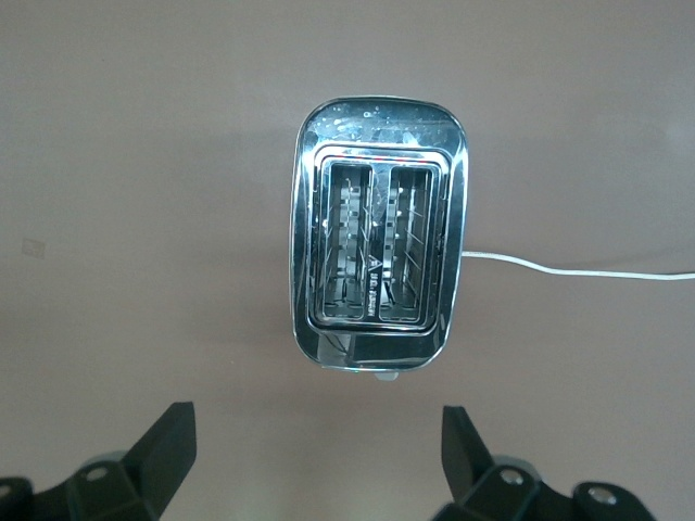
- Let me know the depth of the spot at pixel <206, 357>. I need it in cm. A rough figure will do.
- around 59 centimetres
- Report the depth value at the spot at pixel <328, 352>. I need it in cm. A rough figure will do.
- around 40 centimetres
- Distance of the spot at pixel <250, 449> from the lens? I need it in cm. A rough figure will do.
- around 62 centimetres
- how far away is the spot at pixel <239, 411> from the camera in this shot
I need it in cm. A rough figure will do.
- around 61 centimetres
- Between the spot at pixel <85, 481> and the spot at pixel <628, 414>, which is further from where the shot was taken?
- the spot at pixel <628, 414>
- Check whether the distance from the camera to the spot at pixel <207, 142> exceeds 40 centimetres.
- yes
